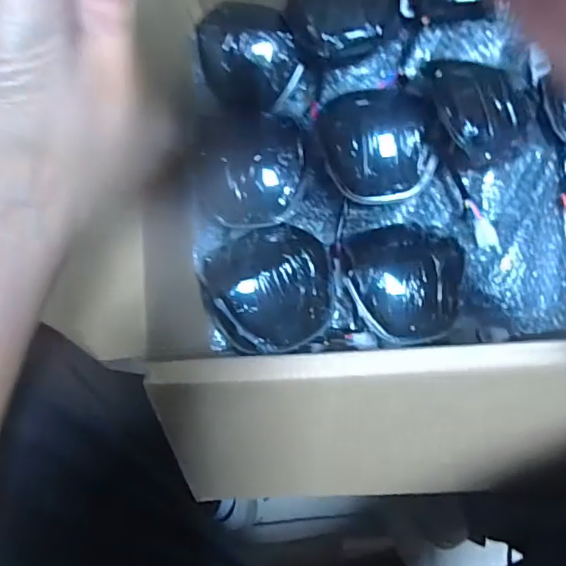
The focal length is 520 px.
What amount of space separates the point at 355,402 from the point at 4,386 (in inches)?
9.61

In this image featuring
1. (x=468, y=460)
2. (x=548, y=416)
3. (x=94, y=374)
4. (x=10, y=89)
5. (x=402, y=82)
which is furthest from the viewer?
(x=402, y=82)

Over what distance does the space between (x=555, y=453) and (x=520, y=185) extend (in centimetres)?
26.8

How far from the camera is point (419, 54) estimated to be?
1.926ft

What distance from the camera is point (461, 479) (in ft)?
1.651

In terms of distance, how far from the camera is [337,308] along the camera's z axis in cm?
56.2

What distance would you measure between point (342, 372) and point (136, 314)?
158mm

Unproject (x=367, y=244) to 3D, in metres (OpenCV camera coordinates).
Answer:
(0.087, -0.040, 0.542)

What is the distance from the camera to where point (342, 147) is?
1.753ft

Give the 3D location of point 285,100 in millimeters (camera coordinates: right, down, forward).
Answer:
(2, -209, 604)

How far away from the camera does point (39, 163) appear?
19.5 centimetres

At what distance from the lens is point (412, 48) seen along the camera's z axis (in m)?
0.585

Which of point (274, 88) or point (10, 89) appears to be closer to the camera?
point (10, 89)

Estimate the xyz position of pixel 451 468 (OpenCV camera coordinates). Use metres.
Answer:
(0.157, 0.174, 0.492)

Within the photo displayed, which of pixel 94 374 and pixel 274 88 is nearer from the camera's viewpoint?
pixel 94 374

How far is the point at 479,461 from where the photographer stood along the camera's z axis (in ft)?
1.576

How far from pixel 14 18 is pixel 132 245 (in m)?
0.232

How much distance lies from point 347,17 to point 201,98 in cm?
17.8

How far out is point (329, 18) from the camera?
561 mm

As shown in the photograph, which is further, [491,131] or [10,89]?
[491,131]

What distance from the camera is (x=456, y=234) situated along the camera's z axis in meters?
0.562

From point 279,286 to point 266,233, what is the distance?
2.53 inches

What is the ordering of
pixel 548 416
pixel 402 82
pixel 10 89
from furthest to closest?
pixel 402 82 → pixel 548 416 → pixel 10 89
